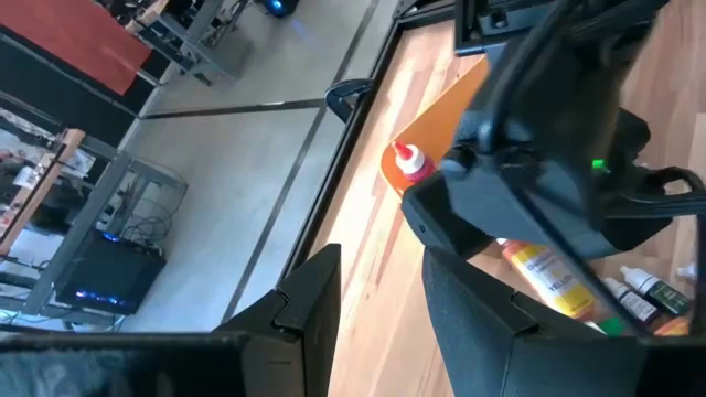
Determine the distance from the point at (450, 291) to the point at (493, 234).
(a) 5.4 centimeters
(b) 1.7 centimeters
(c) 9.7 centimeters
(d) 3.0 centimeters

c

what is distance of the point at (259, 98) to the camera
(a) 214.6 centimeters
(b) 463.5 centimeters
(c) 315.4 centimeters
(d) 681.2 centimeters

c

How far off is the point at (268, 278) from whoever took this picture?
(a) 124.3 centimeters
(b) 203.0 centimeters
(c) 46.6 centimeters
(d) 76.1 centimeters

b

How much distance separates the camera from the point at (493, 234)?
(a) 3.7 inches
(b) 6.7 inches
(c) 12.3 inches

b

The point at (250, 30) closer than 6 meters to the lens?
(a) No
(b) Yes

b

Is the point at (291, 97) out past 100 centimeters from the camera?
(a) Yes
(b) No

a

